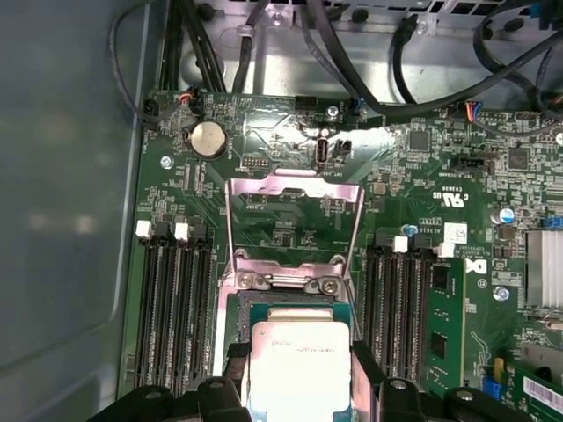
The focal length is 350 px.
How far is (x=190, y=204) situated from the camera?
201mm

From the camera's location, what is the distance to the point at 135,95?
0.645 ft

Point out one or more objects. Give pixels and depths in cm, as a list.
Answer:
- cpu cover (294, 185): 14.9 cm

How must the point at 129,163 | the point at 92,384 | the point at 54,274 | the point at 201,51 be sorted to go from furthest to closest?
the point at 201,51
the point at 129,163
the point at 92,384
the point at 54,274

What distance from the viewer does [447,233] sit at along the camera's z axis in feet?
0.652

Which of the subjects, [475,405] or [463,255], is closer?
[475,405]

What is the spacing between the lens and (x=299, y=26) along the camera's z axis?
22.6 centimetres

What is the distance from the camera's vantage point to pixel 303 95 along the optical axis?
22.1 cm

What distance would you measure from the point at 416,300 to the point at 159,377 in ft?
0.484

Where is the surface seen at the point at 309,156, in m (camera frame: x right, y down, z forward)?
(0.017, -0.034, 0.203)

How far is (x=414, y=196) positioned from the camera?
201 millimetres

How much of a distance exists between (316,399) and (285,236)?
85mm

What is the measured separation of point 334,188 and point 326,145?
51mm

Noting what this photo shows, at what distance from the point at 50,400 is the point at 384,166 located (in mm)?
196

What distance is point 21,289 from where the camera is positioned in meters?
0.120

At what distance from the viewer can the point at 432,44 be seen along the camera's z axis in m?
0.223

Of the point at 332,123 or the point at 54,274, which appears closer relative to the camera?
the point at 54,274

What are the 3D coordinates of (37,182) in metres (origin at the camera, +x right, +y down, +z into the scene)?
(-0.088, -0.012, 0.125)
